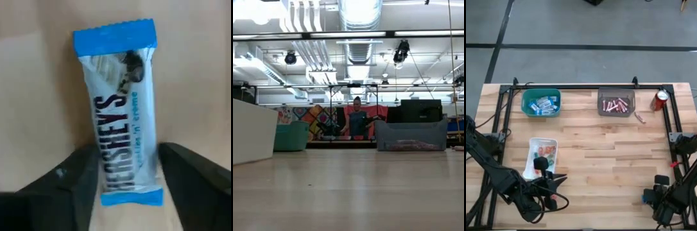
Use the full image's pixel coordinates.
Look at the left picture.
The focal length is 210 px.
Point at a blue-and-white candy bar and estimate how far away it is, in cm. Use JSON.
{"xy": [122, 109], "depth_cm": 8.4}
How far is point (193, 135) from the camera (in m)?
0.106
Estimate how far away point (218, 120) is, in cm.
10.4
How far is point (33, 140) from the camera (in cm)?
10.2
